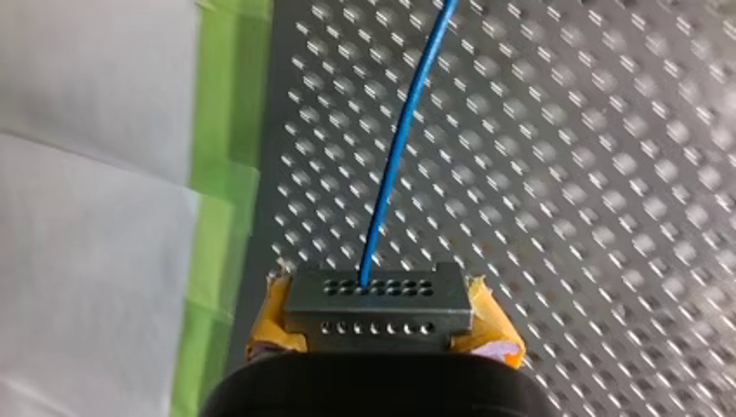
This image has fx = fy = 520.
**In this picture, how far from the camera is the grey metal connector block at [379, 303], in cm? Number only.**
11.5

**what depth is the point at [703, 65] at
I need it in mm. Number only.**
249

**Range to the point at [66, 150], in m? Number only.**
0.394

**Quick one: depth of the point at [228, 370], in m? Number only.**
0.378

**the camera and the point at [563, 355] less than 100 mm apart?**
no

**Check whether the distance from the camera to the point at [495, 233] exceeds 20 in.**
no

